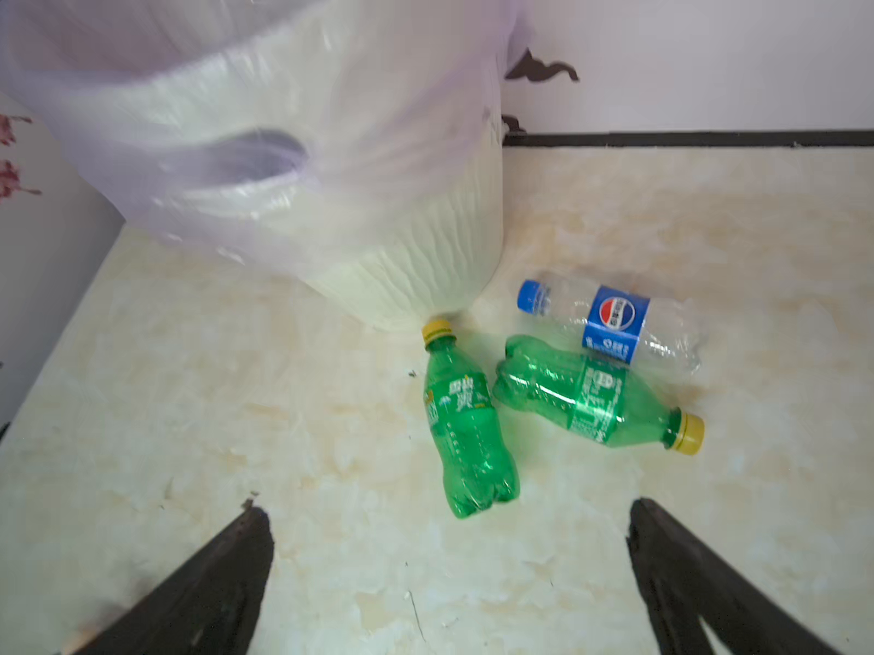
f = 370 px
[request] Check whether the green plastic bottle at pixel (480, 475) sits less than 0.12 meters away from the jaw tips. True or false?
[reply] False
[request] What's the spacing between the jaw tips and the cap at pixel (691, 425)?
[reply] About 0.261 meters
